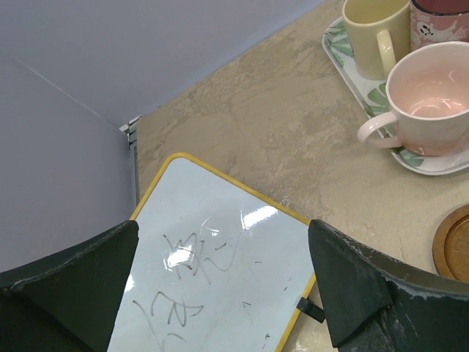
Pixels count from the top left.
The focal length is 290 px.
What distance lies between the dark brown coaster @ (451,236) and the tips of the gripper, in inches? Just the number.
10.2
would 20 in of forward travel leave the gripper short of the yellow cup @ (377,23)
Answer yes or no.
no
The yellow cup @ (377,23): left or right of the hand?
right
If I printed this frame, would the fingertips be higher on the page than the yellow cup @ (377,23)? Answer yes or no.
no
